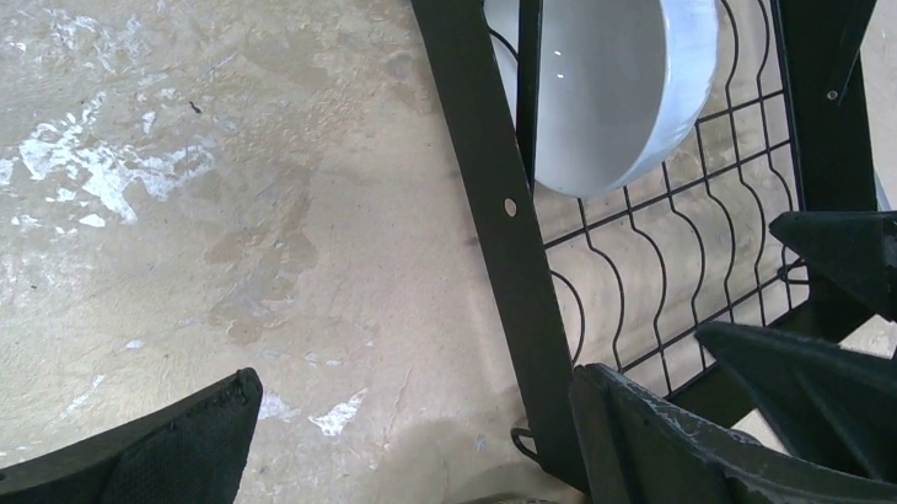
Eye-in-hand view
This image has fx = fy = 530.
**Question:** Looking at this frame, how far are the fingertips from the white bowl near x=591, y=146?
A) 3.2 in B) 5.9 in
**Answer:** B)

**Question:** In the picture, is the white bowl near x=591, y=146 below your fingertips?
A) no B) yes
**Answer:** A)

